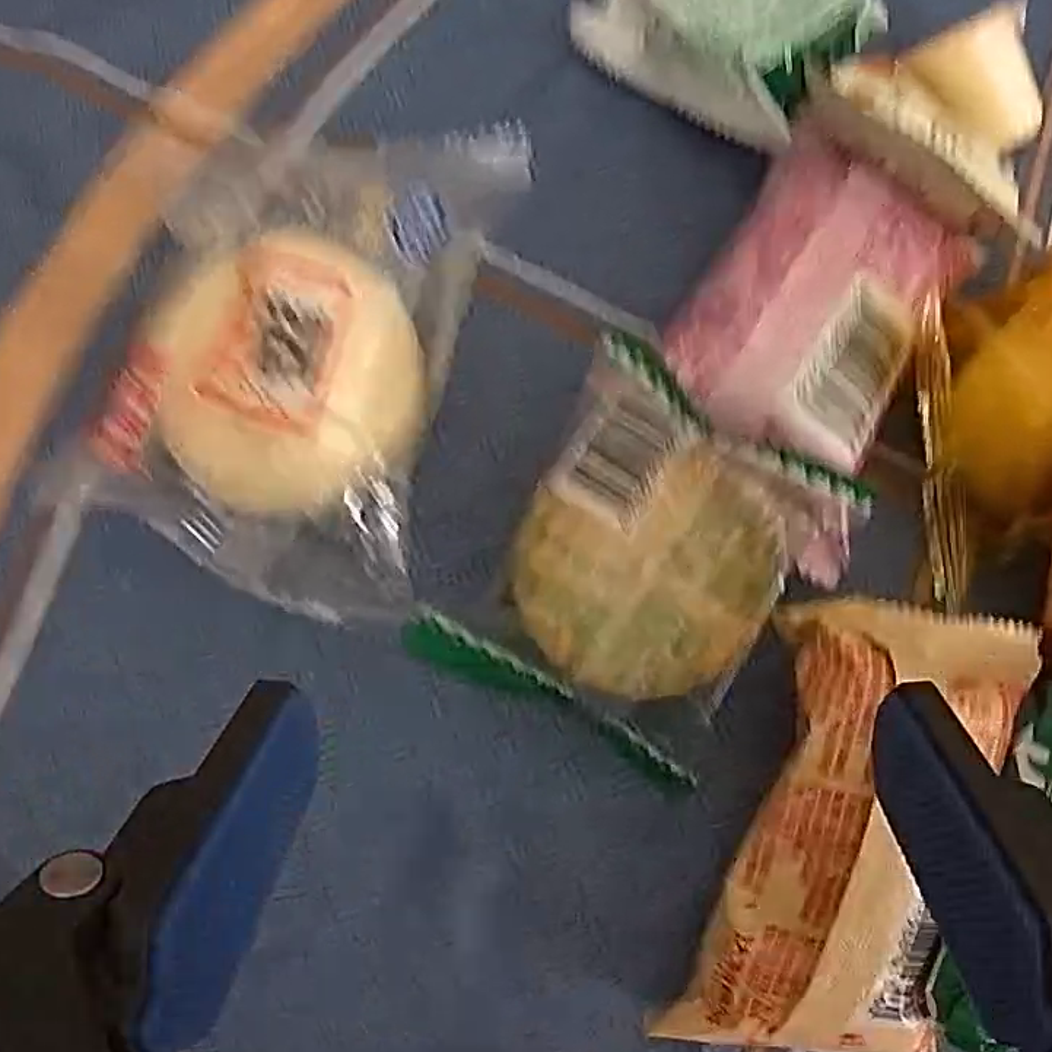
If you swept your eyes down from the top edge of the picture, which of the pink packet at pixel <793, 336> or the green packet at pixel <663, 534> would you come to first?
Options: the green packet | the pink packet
the pink packet

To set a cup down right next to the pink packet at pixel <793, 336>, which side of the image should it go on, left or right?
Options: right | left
right

